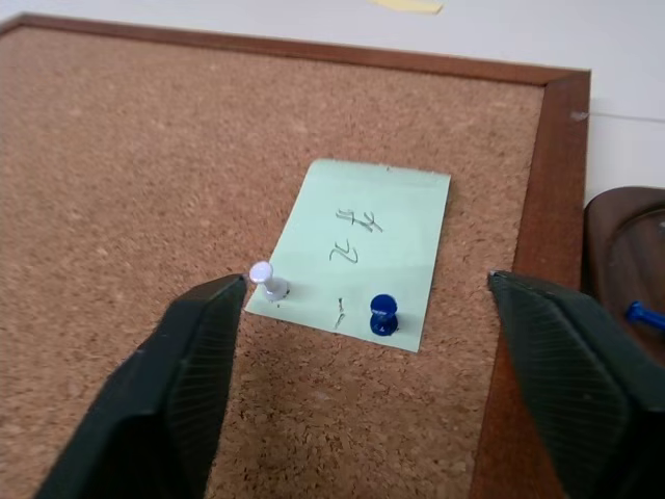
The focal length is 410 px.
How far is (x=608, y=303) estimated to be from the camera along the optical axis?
11.2cm

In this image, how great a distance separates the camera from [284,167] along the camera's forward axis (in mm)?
161

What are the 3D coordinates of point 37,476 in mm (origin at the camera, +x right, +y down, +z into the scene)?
(-67, 52, 93)

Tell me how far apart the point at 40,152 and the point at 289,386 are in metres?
0.165

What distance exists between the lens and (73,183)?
166 mm

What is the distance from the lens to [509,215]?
13.5cm

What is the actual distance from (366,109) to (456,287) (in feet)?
0.334

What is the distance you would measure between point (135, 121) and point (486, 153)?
0.524 feet

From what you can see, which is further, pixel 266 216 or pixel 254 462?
pixel 266 216

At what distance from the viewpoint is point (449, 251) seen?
12.7 centimetres

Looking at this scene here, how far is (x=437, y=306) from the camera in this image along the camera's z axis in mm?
115

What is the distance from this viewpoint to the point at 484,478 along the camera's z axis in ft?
0.279

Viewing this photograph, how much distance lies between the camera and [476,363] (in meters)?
0.103

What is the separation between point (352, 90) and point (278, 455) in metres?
0.164

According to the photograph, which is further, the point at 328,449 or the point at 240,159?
the point at 240,159

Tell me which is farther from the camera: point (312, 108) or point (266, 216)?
point (312, 108)

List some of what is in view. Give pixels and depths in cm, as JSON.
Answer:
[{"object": "white pushpin", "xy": [264, 279], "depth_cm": 11.3}, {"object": "blue pushpin", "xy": [383, 315], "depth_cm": 10.3}, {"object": "green note", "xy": [368, 246], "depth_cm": 13.1}, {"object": "tray", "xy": [623, 244], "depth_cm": 12.6}]

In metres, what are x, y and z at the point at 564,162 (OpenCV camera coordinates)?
(0.086, -0.032, 0.147)
